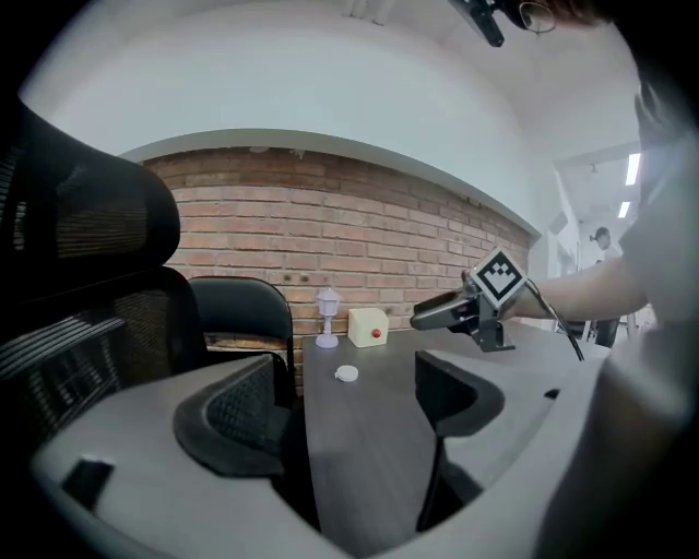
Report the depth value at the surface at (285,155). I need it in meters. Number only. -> 0.531
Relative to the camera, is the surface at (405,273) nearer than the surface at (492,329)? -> No.
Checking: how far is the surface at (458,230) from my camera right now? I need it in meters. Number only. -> 0.762
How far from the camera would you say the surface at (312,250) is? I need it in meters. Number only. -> 0.578
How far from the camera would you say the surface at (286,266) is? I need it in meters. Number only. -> 0.556
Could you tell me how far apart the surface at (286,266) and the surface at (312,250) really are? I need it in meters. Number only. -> 0.109
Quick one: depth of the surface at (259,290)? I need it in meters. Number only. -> 0.502
